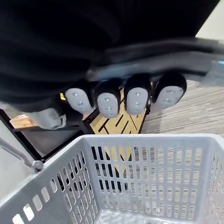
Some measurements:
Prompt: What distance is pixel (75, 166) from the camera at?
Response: 0.269 meters

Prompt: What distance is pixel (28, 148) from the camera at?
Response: 1.071 meters

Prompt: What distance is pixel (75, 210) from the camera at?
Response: 0.244 meters

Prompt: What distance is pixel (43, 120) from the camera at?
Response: 0.086 meters

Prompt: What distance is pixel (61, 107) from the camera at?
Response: 0.084 meters

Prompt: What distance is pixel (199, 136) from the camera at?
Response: 0.227 meters

